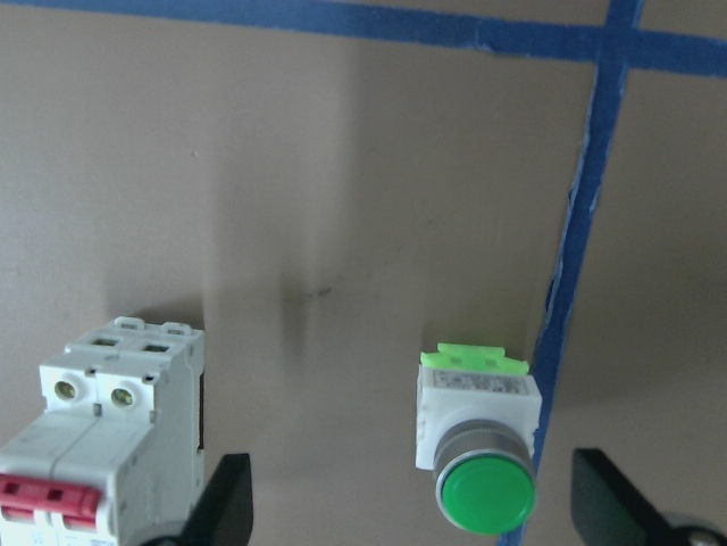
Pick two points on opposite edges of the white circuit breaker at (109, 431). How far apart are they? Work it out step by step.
Actual span ≈ 6.3 cm
Edge pixels: (21, 431), (202, 431)
Apparent span = 202 − 21 = 181 px
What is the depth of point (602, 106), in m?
0.164
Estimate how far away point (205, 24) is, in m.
0.164
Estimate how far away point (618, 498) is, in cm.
11.7
